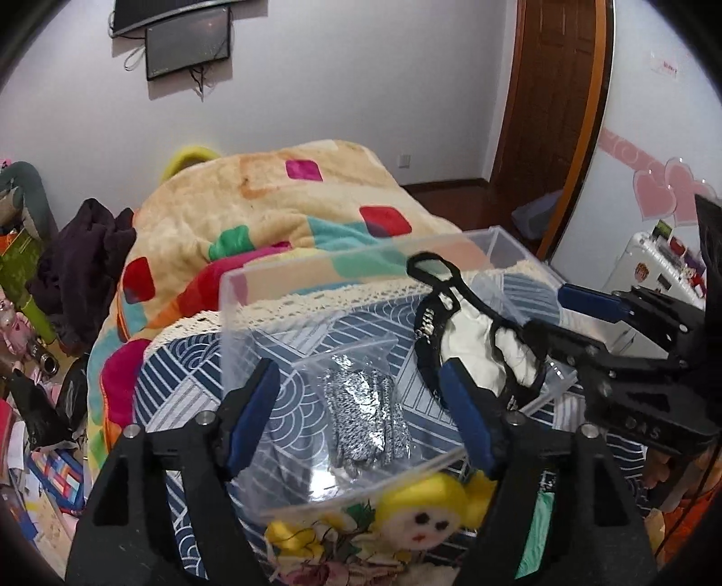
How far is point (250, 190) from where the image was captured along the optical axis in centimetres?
55.0

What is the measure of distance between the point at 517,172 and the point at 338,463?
2.255 metres

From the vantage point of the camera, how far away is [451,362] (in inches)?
4.32

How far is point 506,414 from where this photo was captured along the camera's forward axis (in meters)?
0.076

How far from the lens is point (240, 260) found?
1.304 ft

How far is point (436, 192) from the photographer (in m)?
1.938

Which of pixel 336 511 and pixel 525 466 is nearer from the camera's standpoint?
pixel 525 466

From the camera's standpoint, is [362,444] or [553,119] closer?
[362,444]

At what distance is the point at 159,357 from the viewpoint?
20.7 centimetres

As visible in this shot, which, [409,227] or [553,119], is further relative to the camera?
[553,119]

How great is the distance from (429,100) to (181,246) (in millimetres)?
1682

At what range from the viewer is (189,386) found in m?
0.187

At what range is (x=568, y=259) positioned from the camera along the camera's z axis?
1071 mm

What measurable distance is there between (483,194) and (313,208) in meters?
1.957

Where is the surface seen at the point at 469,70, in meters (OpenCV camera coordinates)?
(0.735, -1.515, 1.335)

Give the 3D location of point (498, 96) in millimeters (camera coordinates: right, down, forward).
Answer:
(1066, -1519, 1559)

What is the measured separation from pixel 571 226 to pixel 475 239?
3.915 ft
